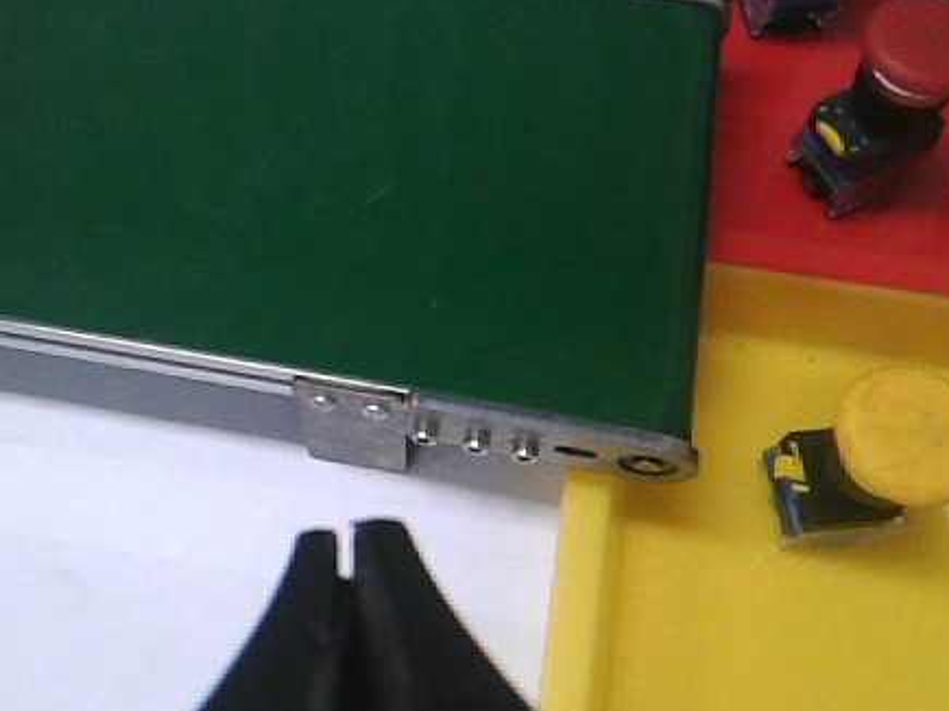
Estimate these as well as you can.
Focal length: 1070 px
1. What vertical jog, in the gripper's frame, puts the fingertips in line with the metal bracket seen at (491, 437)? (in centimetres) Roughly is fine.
7 down
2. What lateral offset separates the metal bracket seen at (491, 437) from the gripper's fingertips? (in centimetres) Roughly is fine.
4 to the right
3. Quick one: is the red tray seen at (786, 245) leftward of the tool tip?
no
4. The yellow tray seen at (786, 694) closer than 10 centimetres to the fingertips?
no
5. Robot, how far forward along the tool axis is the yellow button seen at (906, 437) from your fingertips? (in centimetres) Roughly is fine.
16
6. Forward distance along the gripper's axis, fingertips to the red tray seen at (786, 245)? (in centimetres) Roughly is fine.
24
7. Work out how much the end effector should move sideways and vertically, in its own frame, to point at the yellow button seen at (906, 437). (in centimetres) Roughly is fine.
14 to the right / 6 down
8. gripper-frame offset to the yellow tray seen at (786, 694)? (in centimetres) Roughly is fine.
13 to the right / 15 down / 17 forward
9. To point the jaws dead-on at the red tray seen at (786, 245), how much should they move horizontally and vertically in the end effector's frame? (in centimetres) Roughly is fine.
14 to the right / 3 down
